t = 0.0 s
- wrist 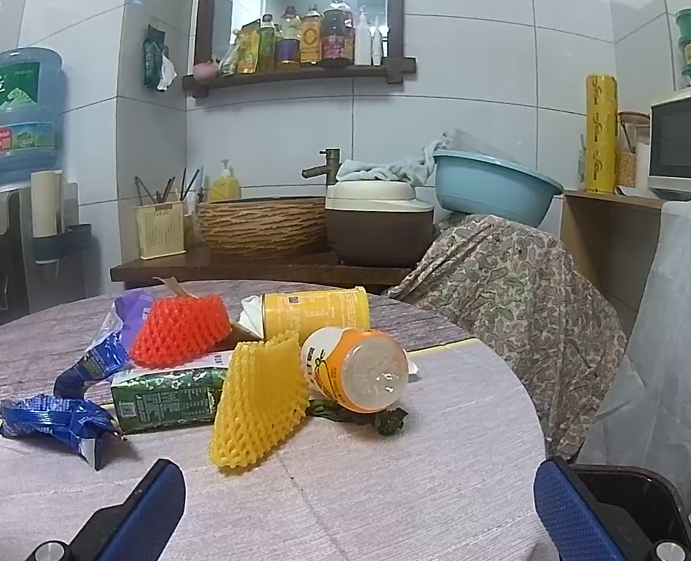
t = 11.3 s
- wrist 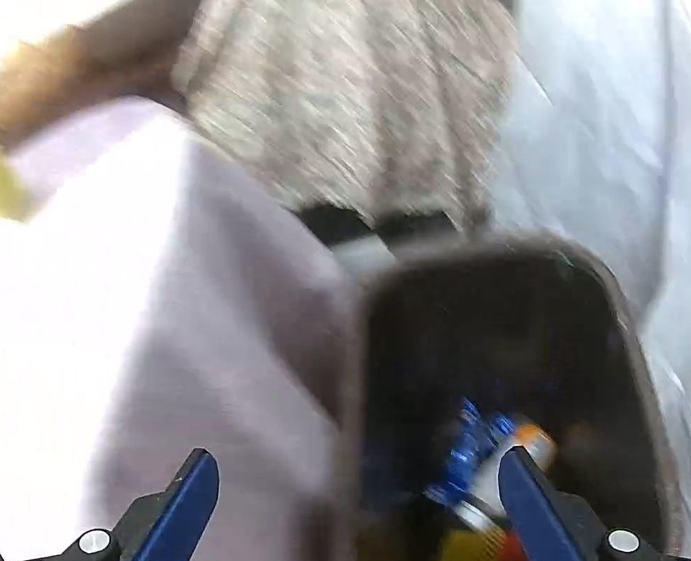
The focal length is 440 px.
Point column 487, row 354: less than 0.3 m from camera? No
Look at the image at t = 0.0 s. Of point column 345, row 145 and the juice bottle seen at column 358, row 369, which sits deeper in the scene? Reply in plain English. Point column 345, row 145 lies farther out.
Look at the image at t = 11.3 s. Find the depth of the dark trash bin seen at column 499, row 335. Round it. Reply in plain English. Its depth is about 0.39 m.
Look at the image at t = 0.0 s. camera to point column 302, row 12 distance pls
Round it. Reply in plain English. Somewhere near 1.26 m.
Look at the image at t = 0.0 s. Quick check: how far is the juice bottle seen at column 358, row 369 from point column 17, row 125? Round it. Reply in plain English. That's roughly 1.16 m.
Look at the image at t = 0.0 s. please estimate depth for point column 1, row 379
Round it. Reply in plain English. I'd say 0.38 m.
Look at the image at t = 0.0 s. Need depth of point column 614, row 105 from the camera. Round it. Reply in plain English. Roughly 1.00 m from the viewpoint.
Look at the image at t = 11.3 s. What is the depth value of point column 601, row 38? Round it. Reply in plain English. About 0.30 m from the camera.
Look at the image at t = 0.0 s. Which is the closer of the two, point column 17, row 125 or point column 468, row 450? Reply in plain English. Point column 468, row 450 is in front.
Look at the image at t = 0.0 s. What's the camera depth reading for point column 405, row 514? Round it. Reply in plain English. Its depth is about 0.23 m.
